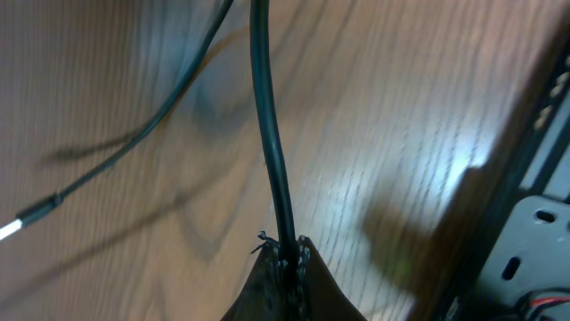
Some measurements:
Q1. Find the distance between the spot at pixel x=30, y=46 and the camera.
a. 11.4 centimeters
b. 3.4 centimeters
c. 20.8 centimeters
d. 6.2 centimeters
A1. c

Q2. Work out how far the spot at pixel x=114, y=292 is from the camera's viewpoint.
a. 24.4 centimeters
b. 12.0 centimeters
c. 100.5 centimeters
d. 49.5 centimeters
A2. a

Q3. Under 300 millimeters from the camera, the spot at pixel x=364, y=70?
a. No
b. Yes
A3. b

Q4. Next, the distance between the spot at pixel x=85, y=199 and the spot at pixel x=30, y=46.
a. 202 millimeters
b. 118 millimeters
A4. b

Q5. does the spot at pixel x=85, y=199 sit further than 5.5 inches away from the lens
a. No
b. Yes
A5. b

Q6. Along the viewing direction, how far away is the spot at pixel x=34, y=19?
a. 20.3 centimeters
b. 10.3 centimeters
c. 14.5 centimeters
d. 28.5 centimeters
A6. a

